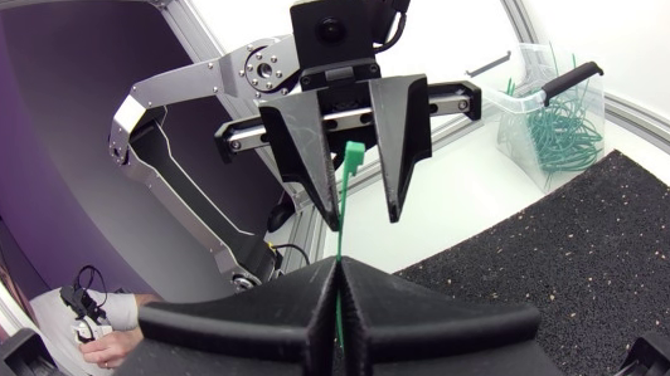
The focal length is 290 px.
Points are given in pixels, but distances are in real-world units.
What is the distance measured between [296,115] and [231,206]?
165.6 cm

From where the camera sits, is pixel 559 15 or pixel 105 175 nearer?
pixel 559 15

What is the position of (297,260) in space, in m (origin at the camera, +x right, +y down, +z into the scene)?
(-0.077, 0.151, 0.577)

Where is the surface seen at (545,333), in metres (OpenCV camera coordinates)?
(0.214, 0.150, 0.204)

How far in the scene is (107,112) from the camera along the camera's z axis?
1130 mm

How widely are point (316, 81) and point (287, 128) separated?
0.044 meters

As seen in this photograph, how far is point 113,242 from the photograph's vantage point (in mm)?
1013

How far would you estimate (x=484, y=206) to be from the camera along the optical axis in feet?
1.429

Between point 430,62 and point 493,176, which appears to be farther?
point 430,62

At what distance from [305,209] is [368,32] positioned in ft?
2.097

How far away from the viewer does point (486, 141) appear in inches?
23.02

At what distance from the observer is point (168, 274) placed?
120.9 cm

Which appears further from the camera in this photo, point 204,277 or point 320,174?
point 204,277

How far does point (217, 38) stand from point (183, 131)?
1035 mm

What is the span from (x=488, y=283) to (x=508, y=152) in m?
0.286

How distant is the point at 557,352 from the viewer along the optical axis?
0.587 ft

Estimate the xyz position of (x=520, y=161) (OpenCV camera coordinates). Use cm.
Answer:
(32.2, -4.6, 42.1)

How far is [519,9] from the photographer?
492 millimetres

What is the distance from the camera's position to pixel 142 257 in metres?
1.122

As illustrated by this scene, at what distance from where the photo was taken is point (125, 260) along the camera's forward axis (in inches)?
40.72

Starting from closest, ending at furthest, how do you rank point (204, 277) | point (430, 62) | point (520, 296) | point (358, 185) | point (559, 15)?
point (520, 296), point (559, 15), point (430, 62), point (358, 185), point (204, 277)

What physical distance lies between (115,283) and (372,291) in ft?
5.412

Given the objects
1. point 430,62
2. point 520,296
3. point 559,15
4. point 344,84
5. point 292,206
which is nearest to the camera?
point 344,84
